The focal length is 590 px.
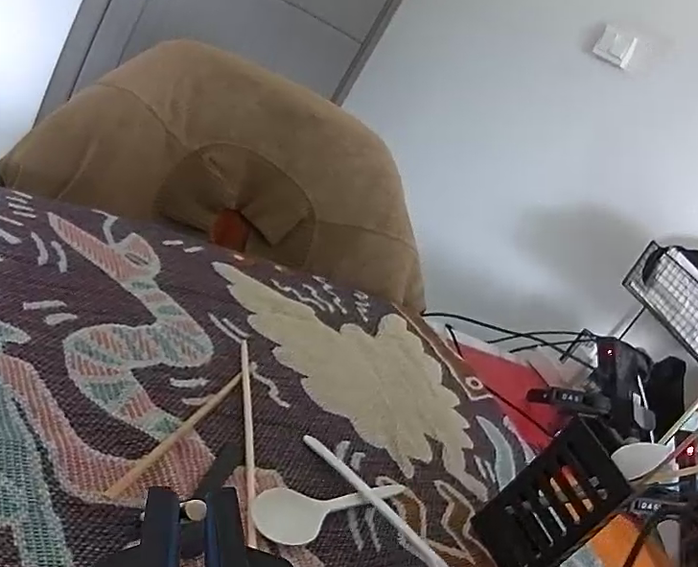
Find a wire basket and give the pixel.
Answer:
[691, 309]

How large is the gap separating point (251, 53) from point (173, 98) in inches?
43.53

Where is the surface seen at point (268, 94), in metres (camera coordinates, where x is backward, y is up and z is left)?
(-0.751, 0.250, 0.095)

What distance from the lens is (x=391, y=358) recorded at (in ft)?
1.944

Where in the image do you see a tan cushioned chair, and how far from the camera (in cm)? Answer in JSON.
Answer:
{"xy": [221, 155], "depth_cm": 72.2}

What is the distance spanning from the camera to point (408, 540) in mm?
371

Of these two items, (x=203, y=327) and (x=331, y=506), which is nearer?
(x=331, y=506)

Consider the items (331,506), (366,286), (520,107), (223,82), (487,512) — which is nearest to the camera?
(331,506)

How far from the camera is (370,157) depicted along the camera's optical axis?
2.656ft

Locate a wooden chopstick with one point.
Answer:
(193,508)

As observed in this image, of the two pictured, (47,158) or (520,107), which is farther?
(520,107)

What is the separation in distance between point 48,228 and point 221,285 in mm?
158

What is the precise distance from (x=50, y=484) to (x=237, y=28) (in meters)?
1.611

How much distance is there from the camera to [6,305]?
1.063 feet

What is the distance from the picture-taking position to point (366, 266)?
0.782m

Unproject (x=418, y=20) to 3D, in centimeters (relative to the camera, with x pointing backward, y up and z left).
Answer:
(-168.5, 79.6, -25.2)

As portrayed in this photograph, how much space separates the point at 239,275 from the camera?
0.549 m

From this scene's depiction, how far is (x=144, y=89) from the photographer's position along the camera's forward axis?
0.649 m

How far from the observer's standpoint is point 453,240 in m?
1.419

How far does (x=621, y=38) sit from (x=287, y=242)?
3.061 ft
